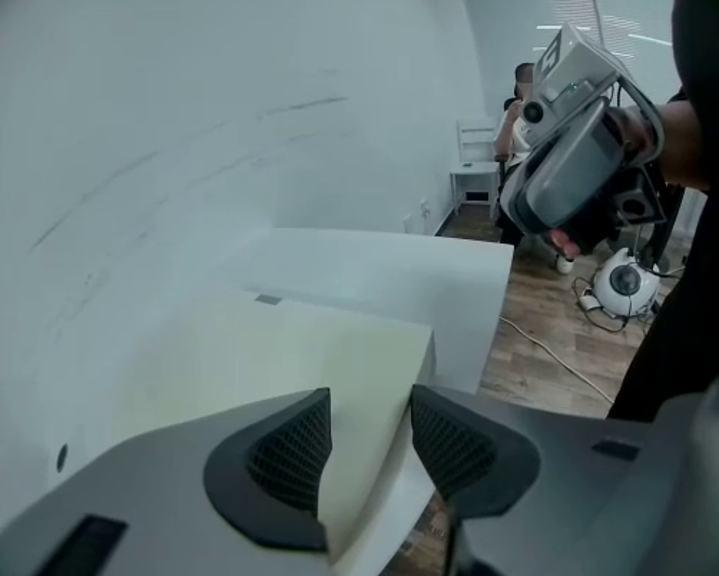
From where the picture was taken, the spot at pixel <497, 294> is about 214 mm away.
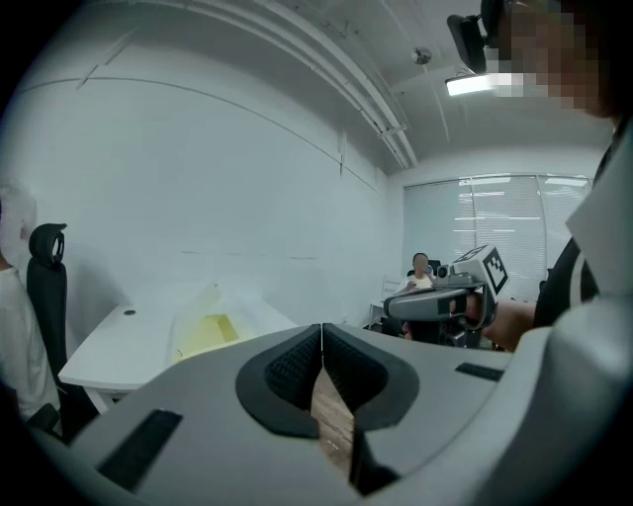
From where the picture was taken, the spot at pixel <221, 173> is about 774 mm away.
